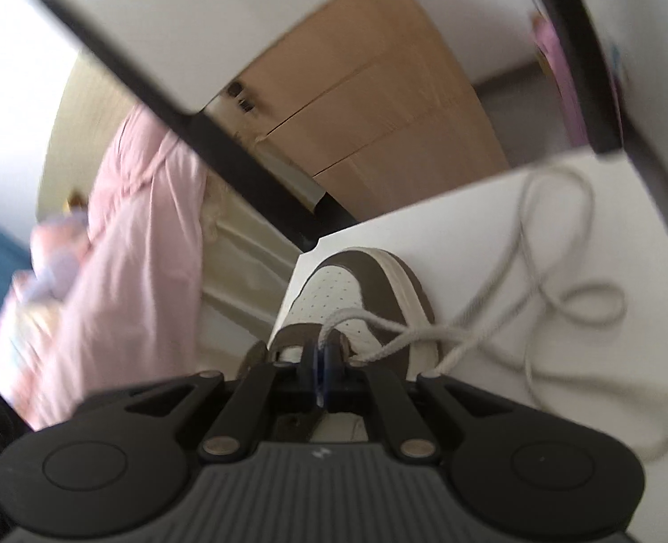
Operator: Which one is closer to the lens, the smooth white table located at [484, 233] or the shoelace located at [529, 259], in this image?
Robot: The shoelace.
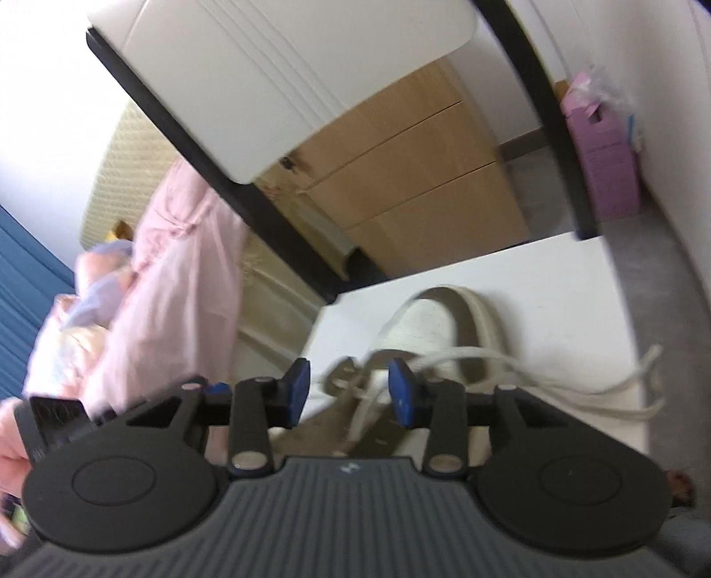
Operator: Which one is closer to the lens, the table located at [555, 276] or the wooden drawer cabinet located at [422, 177], in this image?
Robot: The table.
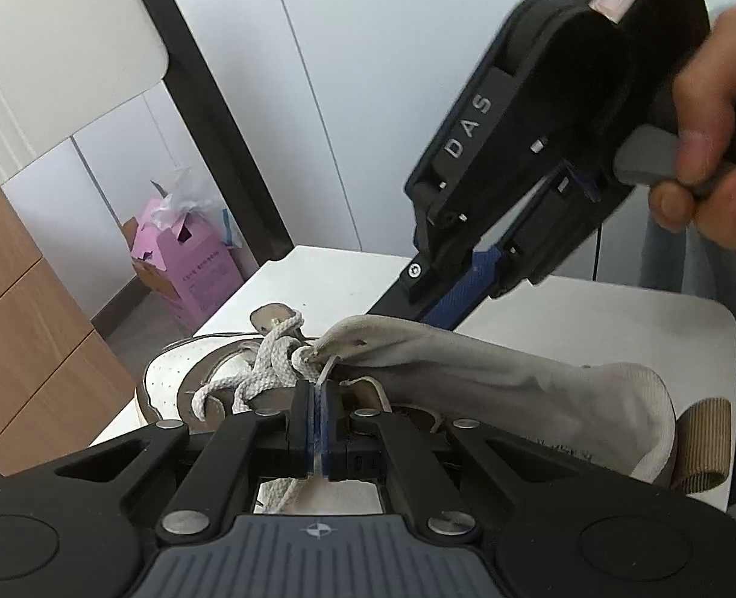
Operator: Which one is closer to the lens, the spot at [170, 137] or the spot at [276, 102], in this image?
Robot: The spot at [276, 102].
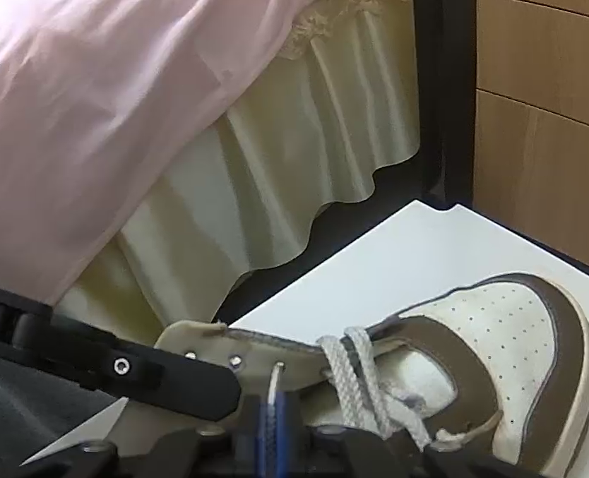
Operator: Which one is closer to the lens, the spot at [461, 335] or the spot at [183, 419], in this image?
Robot: The spot at [183, 419].
